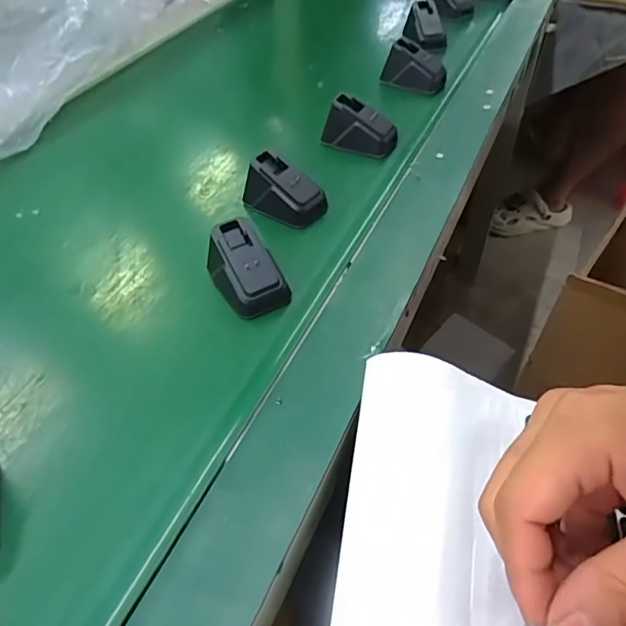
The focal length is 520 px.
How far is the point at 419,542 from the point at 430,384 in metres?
0.083

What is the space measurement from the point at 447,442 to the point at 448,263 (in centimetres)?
104.6

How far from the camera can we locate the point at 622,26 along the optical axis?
777 mm

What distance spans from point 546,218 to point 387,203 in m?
1.192

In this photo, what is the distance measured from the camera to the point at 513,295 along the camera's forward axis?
1.354 metres

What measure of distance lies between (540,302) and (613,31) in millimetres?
659

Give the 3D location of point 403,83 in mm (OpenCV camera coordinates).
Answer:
(101, -256, 575)

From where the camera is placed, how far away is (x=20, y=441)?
308 millimetres

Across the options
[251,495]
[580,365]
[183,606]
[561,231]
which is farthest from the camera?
[561,231]

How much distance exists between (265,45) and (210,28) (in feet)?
0.829

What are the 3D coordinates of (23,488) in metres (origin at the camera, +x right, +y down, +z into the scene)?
(-0.167, 0.101, 0.297)

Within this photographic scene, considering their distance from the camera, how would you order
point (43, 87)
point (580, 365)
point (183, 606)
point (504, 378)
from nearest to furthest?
point (183, 606), point (43, 87), point (580, 365), point (504, 378)

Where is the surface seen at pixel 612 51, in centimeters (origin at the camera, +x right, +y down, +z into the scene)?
(46.4, -40.5, 79.8)

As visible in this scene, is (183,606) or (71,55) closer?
(183,606)

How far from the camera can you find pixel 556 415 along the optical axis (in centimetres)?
18.1

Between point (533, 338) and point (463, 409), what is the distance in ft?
3.429

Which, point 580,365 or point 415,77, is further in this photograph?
point 580,365

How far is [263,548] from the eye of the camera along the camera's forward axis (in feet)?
0.841

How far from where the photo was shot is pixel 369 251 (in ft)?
1.318

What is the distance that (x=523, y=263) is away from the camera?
142.4 cm

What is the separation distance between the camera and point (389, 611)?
0.748ft

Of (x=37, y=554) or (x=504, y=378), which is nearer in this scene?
(x=37, y=554)

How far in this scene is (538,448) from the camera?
0.593 ft
